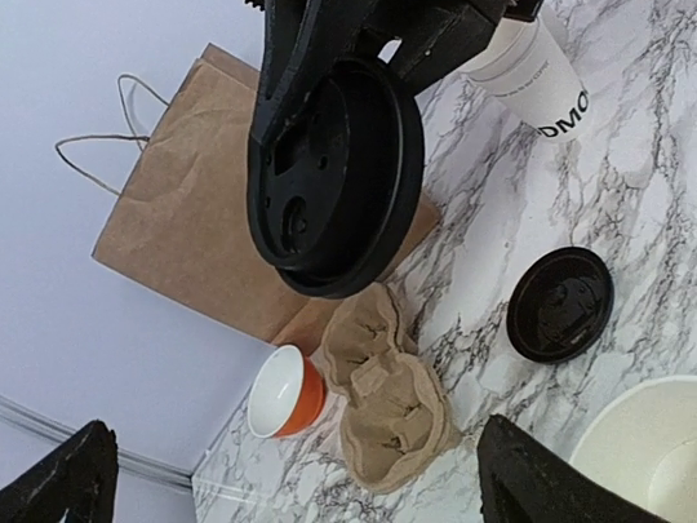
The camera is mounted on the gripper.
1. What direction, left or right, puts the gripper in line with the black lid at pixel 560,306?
right
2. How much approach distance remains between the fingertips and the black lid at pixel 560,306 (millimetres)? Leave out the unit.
169
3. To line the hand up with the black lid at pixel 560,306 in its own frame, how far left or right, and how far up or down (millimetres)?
202 to the right, 89 down
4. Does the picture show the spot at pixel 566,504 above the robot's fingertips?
no
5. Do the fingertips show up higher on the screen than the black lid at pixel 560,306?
no
